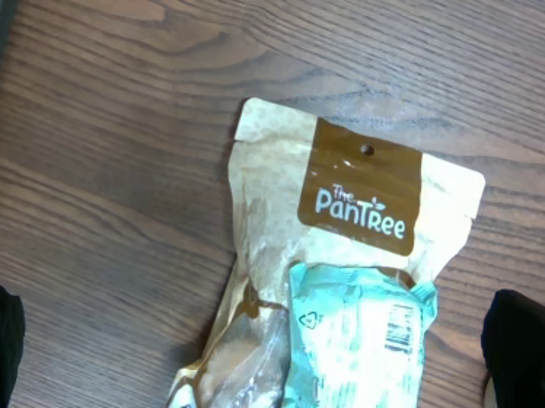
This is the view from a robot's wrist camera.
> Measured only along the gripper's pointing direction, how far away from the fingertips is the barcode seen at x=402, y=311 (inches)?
around 4.2in
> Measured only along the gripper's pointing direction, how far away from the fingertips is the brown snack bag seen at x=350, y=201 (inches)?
around 5.8in
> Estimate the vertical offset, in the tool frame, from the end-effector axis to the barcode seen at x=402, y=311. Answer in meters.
down 0.107m
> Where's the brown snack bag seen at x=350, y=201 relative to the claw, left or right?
right
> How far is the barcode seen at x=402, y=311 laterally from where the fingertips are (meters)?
right 0.081m
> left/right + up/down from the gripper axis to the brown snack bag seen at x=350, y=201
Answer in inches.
right 2.3in and down 2.7in
